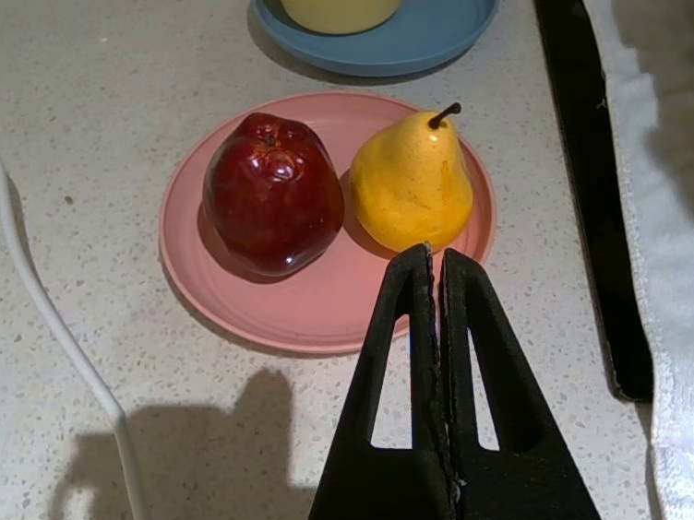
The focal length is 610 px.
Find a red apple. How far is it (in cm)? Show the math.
Location: (271, 183)
Edges: (222, 143), (327, 247)
Size in the image = √((327 - 222)² + (247 - 143)²) = 148 px
Actual size ≈ 7.5 cm
Depth = focal length · actual size / size in the image = 610 · 7.5 / 148 = 30.9 cm
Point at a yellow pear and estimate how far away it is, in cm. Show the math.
Location: (411, 183)
Edges: (350, 188), (465, 173)
Size in the image = √((465 - 350)² + (188 - 173)²) = 116 px
Actual size ≈ 6.5 cm
Depth = focal length · actual size / size in the image = 610 · 6.5 / 116 = 34.2 cm
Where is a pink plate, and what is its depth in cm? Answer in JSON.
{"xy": [305, 313], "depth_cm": 34.1}
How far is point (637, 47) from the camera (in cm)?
46.9
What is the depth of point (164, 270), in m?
0.365
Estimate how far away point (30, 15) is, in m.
0.503
